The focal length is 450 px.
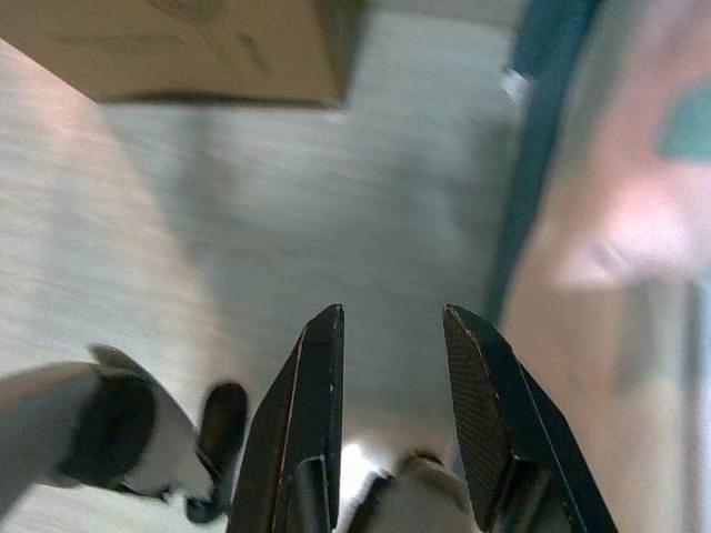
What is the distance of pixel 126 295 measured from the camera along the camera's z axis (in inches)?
26.57

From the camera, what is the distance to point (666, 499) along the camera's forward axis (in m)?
0.170

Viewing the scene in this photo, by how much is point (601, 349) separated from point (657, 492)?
2.49 inches

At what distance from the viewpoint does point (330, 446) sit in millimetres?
72

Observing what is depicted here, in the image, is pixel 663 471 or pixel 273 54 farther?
pixel 273 54

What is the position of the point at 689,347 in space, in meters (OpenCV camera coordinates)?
(0.133, 0.035, 0.179)

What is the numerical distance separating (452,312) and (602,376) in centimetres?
14.5

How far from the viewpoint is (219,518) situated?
0.619 meters

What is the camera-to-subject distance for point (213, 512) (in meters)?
0.616

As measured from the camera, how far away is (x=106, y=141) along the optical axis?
752 mm

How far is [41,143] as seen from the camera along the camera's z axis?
764 mm

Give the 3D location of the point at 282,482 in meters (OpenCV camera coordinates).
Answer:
(-0.011, 0.032, 0.065)

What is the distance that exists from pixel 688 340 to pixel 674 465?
0.159 feet

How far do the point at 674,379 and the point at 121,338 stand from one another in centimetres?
68.0

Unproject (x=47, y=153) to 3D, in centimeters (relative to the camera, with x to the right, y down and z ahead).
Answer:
(-52.5, -17.9, 75.8)

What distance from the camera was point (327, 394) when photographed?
0.078m

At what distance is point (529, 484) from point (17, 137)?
0.960 metres

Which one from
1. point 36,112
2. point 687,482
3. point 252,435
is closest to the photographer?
point 252,435

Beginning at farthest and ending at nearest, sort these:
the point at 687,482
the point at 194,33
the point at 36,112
the point at 36,112
the point at 194,33
the point at 687,482

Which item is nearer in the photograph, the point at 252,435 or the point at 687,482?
the point at 252,435

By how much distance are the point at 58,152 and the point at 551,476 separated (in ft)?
2.946

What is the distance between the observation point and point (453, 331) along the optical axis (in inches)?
4.12

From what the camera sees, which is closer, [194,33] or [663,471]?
[663,471]
